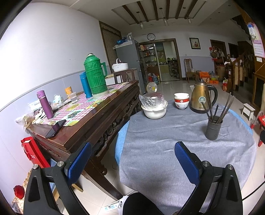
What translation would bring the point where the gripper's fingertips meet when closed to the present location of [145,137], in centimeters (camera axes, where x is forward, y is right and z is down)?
(40.4, 7.3, 9.3)

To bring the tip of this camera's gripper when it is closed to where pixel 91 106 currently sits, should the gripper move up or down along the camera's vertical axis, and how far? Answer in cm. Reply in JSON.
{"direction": "up", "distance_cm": 7.3}

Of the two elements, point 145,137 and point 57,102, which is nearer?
point 145,137

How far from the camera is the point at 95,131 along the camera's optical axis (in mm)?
448

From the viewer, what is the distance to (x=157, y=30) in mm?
3384

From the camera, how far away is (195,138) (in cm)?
43.2

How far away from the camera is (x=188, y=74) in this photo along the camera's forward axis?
12.571ft

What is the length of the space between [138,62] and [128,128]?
2667 mm

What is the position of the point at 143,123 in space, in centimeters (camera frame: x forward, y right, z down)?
(66.4, 7.6, 6.4)

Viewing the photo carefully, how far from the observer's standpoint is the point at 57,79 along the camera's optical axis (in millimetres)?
1084

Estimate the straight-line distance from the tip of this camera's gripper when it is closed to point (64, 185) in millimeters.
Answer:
99

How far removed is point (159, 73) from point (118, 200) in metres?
4.824

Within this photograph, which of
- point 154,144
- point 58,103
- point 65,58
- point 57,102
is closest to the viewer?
point 154,144

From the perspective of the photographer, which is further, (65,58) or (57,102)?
(65,58)

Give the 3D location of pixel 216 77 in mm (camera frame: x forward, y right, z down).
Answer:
(3058, 3615, -1555)

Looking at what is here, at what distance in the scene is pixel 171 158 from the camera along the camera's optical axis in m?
0.380

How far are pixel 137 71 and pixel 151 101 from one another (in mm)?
2515

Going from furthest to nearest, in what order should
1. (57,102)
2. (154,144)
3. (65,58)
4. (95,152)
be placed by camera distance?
(65,58), (57,102), (154,144), (95,152)

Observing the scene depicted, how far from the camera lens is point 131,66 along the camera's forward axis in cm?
286.1

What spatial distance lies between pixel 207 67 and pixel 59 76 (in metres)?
5.419

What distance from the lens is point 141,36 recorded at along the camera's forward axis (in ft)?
12.201

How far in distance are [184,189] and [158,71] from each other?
15.795ft

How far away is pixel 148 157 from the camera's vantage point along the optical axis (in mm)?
418

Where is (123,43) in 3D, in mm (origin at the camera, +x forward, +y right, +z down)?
(2554, -282, -2155)

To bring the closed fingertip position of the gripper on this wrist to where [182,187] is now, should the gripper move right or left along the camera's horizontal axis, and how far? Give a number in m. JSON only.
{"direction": "right", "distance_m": 0.172}

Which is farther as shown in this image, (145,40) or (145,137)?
(145,40)

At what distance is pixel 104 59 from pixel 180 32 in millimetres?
3800
